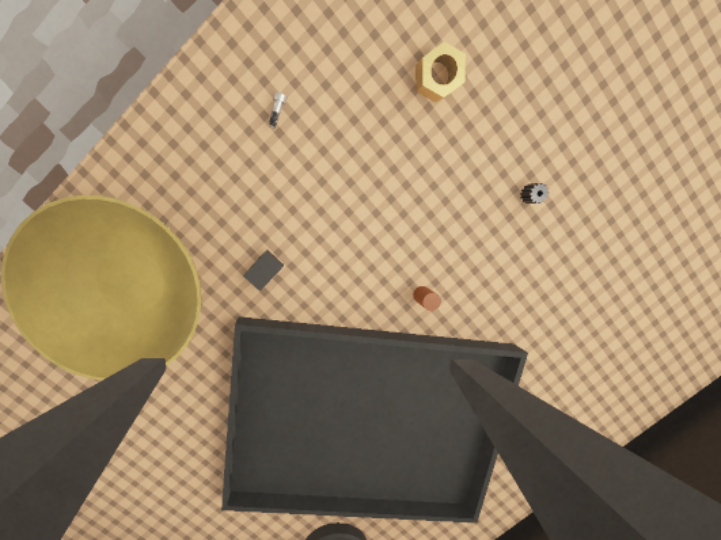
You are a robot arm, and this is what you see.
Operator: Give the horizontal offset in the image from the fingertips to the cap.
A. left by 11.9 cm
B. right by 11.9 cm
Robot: B.
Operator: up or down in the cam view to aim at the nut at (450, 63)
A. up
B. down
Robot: A.
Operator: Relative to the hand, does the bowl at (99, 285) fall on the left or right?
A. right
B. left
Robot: B.
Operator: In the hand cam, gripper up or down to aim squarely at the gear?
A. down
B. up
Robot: B.
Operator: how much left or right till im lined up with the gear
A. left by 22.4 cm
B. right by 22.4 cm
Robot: B.
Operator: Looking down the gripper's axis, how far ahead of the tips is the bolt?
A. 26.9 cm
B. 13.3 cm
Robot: A.
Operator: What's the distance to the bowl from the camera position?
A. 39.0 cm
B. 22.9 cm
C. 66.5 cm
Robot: A.
